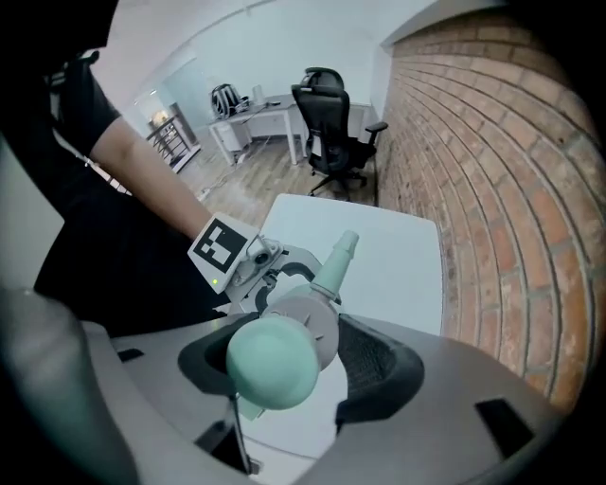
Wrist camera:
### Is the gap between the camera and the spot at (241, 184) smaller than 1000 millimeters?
No.

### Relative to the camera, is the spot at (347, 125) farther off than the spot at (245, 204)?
No.

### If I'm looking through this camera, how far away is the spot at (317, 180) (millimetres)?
1617 millimeters.

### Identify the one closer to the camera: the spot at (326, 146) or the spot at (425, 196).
The spot at (425, 196).

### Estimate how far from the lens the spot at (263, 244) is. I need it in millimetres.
181 millimeters.

